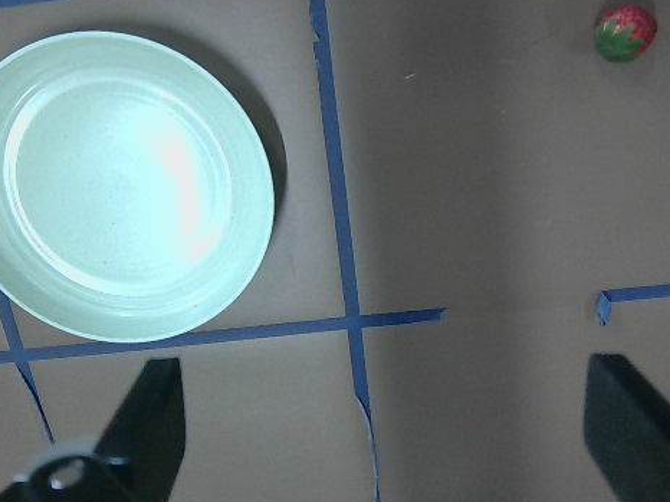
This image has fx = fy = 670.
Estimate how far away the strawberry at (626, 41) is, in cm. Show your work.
Actual size ≈ 3.0 cm
Opposite edges: (626, 6), (626, 61)
Size in pixels = 61 - 6 = 55 px
Distance = focal length × actual size / size in pixels = 670 × 3.0 / 55 = 36.5 cm
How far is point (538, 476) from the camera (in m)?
0.507
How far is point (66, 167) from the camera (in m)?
0.422
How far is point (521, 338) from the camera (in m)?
0.467
